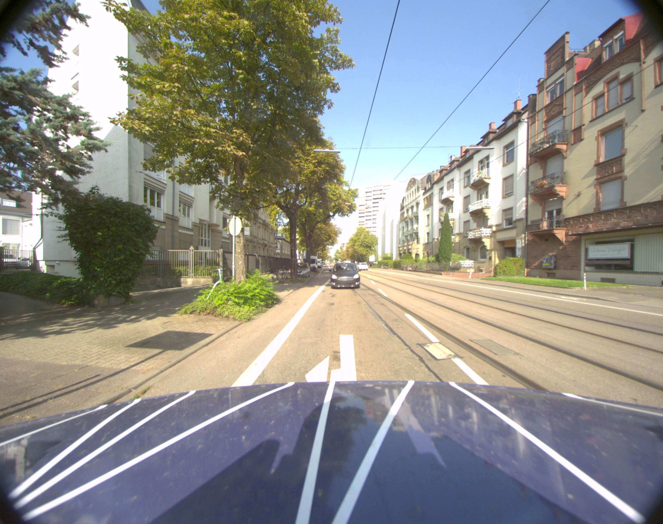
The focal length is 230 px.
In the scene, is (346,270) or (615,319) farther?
(346,270)

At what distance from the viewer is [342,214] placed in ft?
92.4

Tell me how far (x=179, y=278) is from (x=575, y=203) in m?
29.4

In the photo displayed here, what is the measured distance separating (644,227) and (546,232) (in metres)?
6.17

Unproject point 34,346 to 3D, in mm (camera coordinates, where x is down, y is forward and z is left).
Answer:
(1501, 4290, 5495)

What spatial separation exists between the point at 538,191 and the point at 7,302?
32753 mm

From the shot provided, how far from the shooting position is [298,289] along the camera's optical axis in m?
14.2

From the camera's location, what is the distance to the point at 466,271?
30220 mm

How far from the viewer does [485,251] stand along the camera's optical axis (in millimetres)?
29243

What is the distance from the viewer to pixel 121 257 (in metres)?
6.78

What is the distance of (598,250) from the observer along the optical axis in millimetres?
16665

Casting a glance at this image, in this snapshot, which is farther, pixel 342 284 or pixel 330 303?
pixel 342 284

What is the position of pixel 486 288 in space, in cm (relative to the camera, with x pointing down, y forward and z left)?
(155, 1511, -997)

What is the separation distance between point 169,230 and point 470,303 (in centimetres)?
2087

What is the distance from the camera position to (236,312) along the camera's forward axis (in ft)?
22.1

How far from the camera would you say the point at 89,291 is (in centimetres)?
644

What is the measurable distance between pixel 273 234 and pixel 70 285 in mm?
46589

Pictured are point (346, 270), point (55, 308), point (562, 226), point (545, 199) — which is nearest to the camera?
point (55, 308)

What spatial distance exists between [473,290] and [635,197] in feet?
40.7

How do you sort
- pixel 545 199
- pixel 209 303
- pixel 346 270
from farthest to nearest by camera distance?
pixel 545 199 → pixel 346 270 → pixel 209 303

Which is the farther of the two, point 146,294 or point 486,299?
point 146,294

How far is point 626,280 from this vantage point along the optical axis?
15.1m

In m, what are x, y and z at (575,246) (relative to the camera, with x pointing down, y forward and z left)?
(-1.46, 18.30, -19.04)
